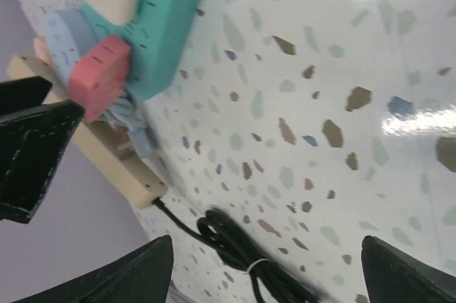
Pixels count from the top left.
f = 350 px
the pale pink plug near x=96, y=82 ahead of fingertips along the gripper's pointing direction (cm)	14.3
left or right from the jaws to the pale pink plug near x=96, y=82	left
